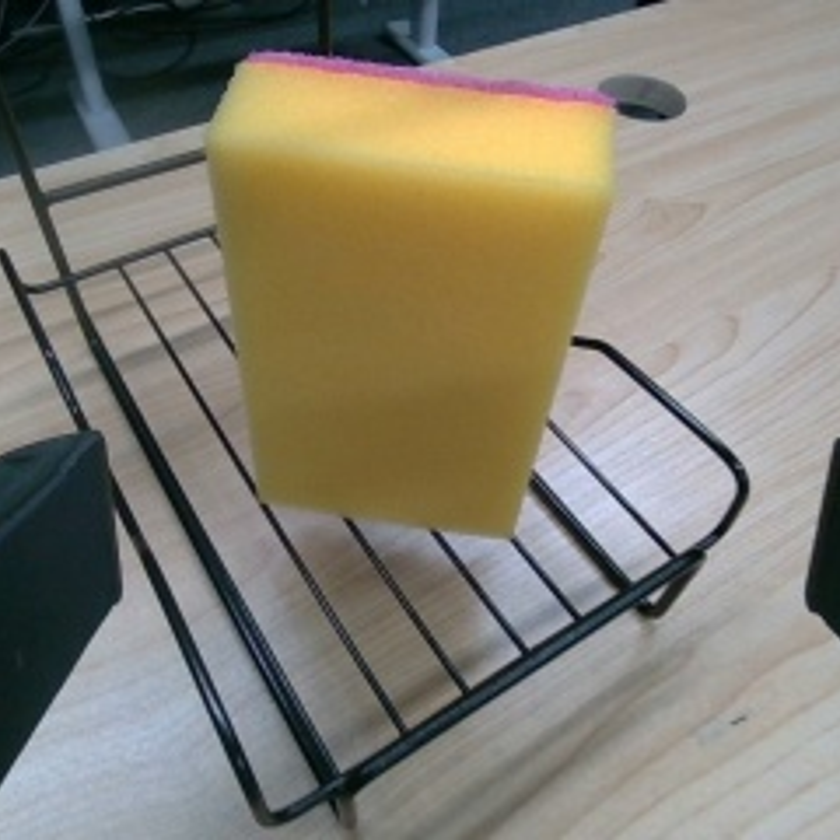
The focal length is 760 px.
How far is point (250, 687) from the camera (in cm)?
21.1
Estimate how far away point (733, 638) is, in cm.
22.6
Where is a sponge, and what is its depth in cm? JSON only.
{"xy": [414, 299], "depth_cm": 14.4}
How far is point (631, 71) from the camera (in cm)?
44.8
